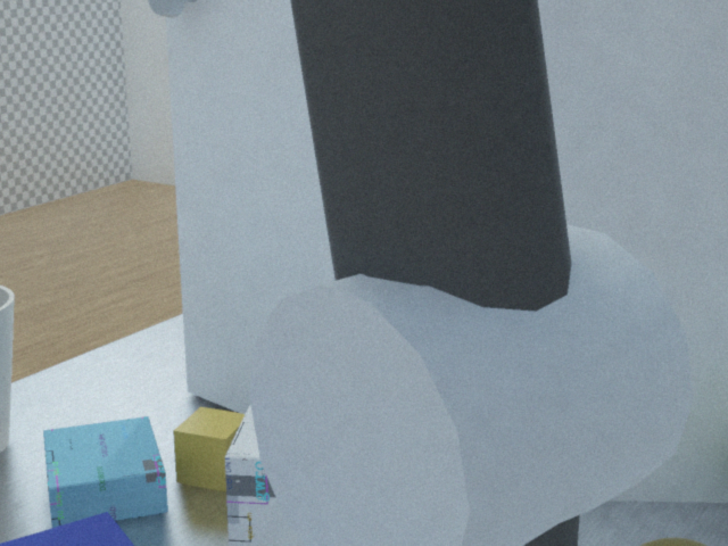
The distance from the camera to the cube at [205, 447] is 642 millimetres.
From the lens, pixel [222, 345] is about 741 millimetres away.
The box at [105, 471] is at a depth of 613 millimetres.
Pixel [123, 504] sits 612 millimetres from the camera.
Out of pixel [270, 51] and pixel [189, 327], the one further from the camera is pixel [189, 327].
As far as I can tell, pixel [158, 435] is 720 millimetres from the camera.
Out of pixel [652, 104] and pixel [486, 54], closest to the camera is pixel [486, 54].
The actual distance between the cube at [205, 447] and the box at [105, 471] is close to 62 millimetres.
